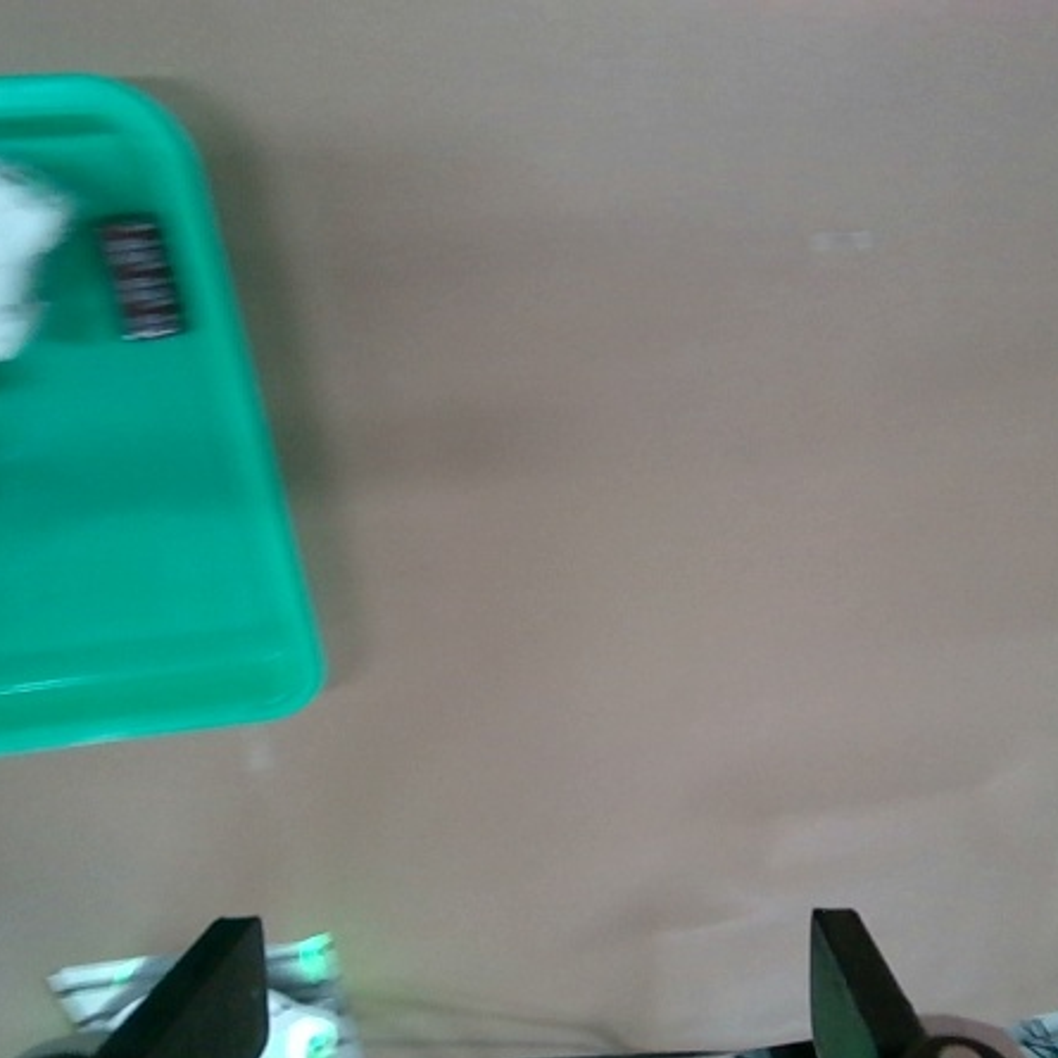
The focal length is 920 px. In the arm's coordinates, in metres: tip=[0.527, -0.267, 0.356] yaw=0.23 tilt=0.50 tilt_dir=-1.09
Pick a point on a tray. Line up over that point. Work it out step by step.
Tray: at (96, 583)
Where the gripper would land: (480, 325)
Offset right in the picture ≈ -0.222 m
Offset up in the picture ≈ -0.128 m
Picture right, in the arm's axes = (cos(yaw), sin(yaw)) = (cos(0.23), sin(0.23)) = (0.974, 0.228)
Picture up, in the arm's axes = (-sin(yaw), cos(yaw)) = (-0.228, 0.974)
Move = offset right · picture right + offset up · picture up = -0.222 · (0.974, 0.228) + (-0.128) · (-0.228, 0.974) = (-0.187, -0.175) m
New position = tip + move = (0.527, -0.267) + (-0.187, -0.175) = (0.340, -0.442) m
Distance to move = √((-0.187)² + (-0.175)²) = 0.256 m
Lined up to begin with (within 0.02 m)? 0.256 ≥ 0.02, so no
